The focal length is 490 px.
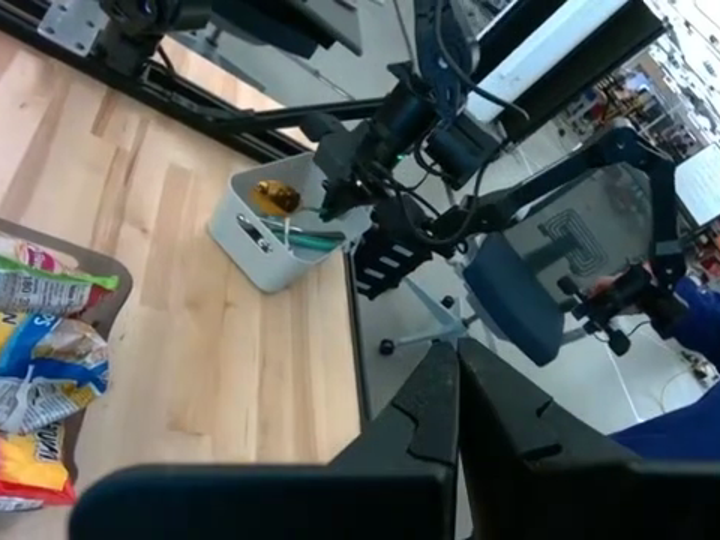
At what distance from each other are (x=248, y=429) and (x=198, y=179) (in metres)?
0.333

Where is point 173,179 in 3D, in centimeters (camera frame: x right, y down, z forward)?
(-23.0, -11.3, 62.9)

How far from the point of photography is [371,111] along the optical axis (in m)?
0.712

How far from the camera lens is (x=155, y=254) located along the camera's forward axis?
0.552 meters

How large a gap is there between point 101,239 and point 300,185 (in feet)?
0.943

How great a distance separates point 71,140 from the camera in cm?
56.5

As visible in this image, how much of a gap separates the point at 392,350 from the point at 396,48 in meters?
2.794

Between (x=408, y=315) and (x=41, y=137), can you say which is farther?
(x=408, y=315)

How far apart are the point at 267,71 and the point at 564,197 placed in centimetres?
161.4

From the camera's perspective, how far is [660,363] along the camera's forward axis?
3.849 meters

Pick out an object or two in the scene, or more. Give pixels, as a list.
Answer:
- white bin [276,225]

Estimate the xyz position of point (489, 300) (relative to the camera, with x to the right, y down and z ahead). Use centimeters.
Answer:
(49.7, 11.7, 181.5)

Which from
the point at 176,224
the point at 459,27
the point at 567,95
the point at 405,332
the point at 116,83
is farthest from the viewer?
the point at 567,95

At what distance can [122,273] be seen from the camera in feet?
1.393

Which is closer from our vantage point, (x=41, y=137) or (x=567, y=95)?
(x=41, y=137)

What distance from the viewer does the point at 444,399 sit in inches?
2.94

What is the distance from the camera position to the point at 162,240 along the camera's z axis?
22.35 inches

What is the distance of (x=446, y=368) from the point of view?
0.088 m
